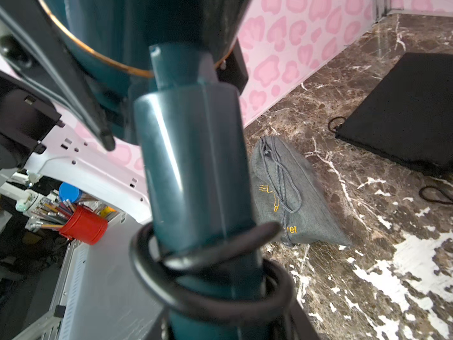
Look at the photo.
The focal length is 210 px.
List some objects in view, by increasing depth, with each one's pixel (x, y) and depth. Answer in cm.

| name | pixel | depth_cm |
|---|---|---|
| gray drawstring pouch | [286, 190] | 35.1 |
| blue round lid | [67, 191] | 65.3 |
| red plastic cup | [85, 226] | 68.4 |

